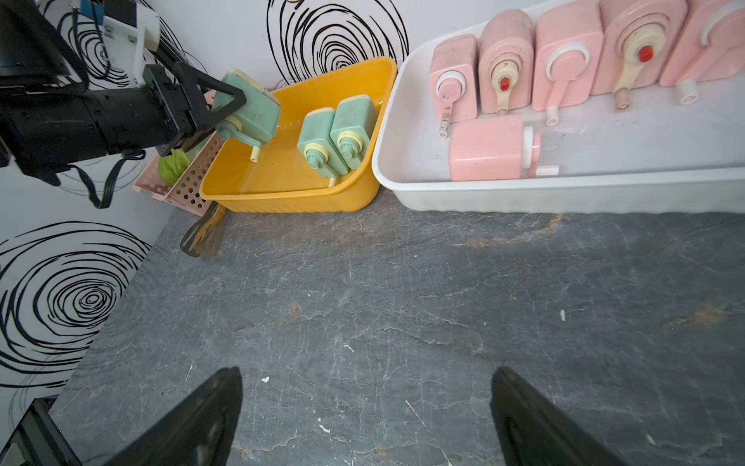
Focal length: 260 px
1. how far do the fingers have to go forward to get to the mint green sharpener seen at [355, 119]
30.9 cm
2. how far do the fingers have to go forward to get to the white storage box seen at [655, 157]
18.8 cm
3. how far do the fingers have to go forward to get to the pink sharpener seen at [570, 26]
25.5 cm
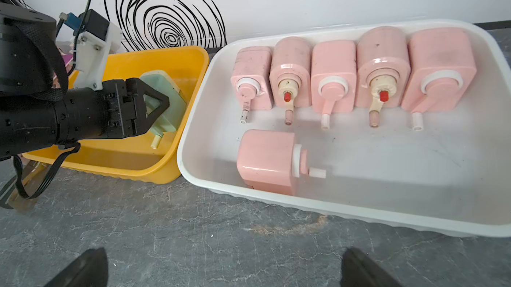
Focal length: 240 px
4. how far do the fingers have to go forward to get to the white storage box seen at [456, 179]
15.3 cm
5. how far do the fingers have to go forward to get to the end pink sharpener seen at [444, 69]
19.6 cm
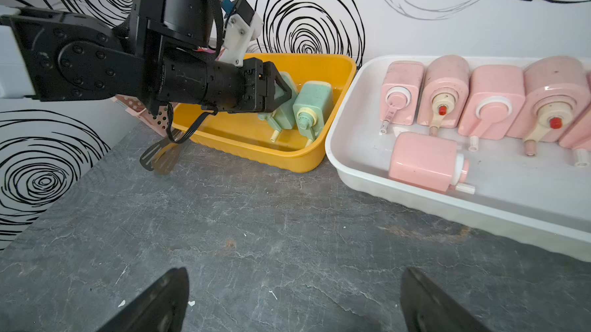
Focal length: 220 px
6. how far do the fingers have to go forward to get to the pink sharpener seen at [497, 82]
23.4 cm
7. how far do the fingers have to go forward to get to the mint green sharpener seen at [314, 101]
29.4 cm
